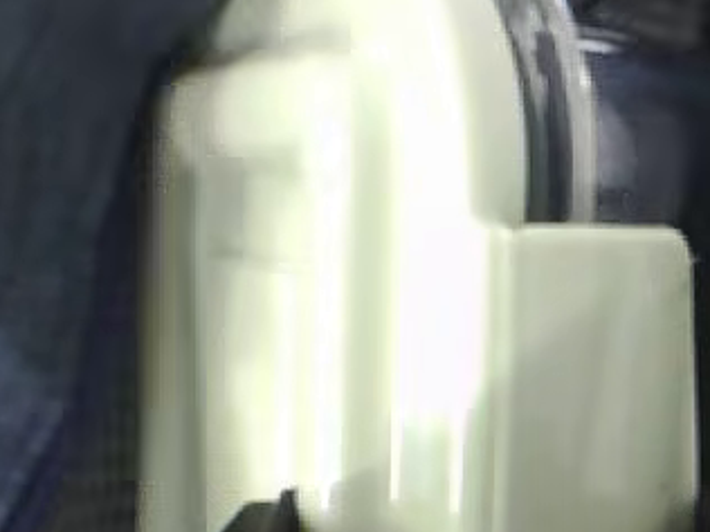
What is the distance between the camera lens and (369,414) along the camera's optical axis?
0.10 meters

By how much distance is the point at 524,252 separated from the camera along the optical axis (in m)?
0.09

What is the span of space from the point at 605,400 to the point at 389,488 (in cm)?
2.0

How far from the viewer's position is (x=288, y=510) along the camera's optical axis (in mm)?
109

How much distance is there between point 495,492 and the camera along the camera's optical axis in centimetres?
8.8

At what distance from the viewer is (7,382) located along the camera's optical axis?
0.432ft

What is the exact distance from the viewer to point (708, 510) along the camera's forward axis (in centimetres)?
10.4

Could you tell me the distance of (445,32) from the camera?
0.309 feet

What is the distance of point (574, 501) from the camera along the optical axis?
91 mm

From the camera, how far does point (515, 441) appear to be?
8.8 cm

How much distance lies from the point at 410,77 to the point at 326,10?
0.02m

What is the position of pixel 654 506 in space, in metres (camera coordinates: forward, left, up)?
(0.095, -0.027, -0.021)

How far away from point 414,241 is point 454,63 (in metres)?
0.01

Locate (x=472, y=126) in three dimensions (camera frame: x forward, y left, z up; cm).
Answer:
(9.1, -1.0, 1.1)

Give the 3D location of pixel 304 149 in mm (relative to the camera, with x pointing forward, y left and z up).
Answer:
(105, 5, 11)

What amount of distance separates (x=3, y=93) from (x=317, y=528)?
63 mm
